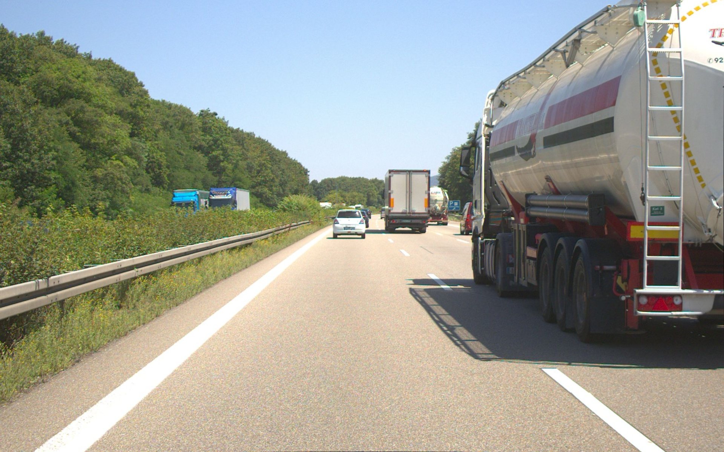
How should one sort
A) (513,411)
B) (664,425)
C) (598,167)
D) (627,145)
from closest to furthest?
(664,425), (513,411), (627,145), (598,167)

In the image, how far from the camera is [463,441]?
27.9ft

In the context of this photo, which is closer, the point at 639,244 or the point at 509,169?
the point at 639,244

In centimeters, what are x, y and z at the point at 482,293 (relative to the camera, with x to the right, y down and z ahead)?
(222, 131, 2337)

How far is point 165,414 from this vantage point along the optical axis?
961 cm

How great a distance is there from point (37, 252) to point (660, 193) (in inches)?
246

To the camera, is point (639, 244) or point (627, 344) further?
point (639, 244)

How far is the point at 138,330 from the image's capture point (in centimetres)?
1568

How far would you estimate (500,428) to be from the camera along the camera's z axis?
29.7 feet

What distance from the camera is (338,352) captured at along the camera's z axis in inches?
542

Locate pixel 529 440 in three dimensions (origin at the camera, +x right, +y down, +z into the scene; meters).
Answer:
(1.14, 1.47, 8.71)

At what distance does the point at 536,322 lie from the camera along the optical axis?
17.5m

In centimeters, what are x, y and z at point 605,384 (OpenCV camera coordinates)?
(218, 143, 1145)

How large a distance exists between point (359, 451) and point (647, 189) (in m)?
5.78

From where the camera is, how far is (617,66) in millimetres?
13756

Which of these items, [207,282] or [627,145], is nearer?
[627,145]

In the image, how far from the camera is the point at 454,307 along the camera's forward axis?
794 inches

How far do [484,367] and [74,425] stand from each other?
473 cm

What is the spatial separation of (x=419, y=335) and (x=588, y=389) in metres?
4.83

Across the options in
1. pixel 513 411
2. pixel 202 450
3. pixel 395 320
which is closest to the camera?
pixel 202 450

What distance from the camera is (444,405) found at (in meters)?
10.1

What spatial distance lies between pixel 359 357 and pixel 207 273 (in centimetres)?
1208

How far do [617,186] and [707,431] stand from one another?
532 centimetres
